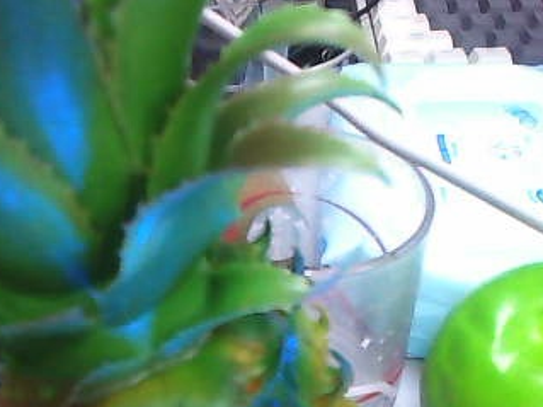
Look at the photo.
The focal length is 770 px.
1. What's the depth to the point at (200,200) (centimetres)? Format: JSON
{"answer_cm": 10.1}
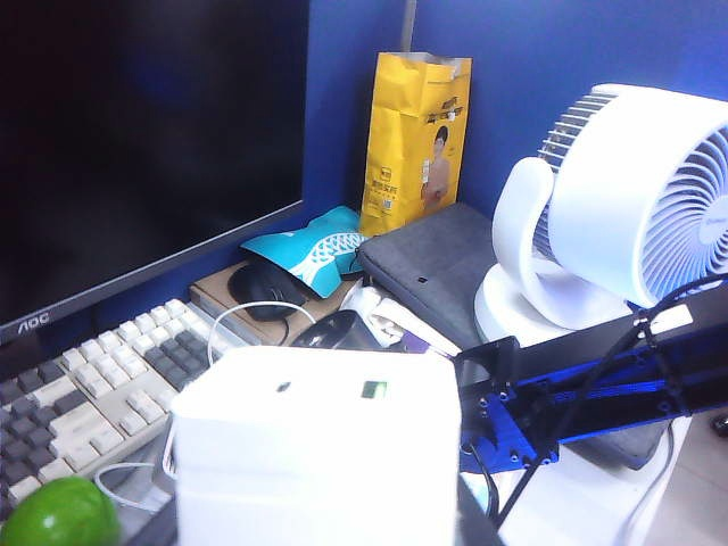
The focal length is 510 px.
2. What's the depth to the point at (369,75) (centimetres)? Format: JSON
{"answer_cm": 80.8}
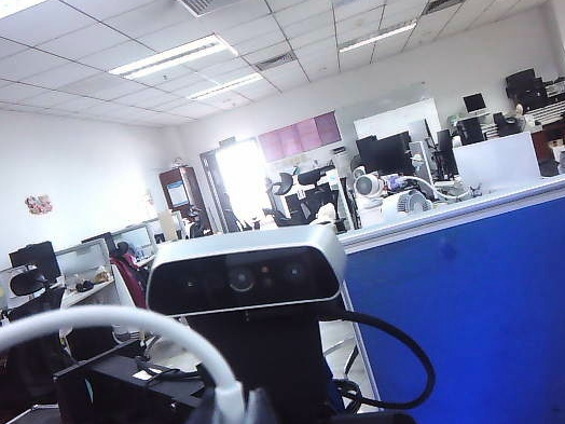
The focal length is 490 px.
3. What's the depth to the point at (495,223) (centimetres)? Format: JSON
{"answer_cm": 50.7}
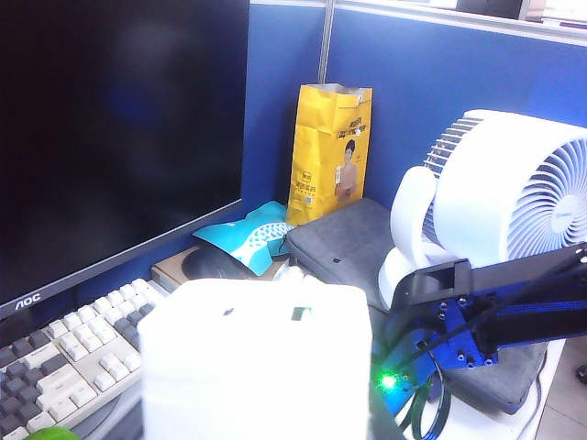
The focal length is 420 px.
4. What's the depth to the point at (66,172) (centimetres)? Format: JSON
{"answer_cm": 39.1}
